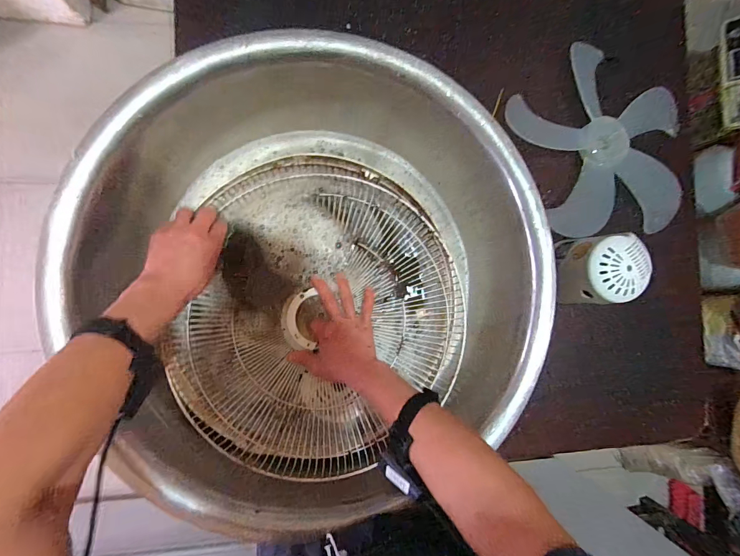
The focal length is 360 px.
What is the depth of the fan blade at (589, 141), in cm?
66.7
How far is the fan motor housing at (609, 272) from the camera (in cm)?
59.2
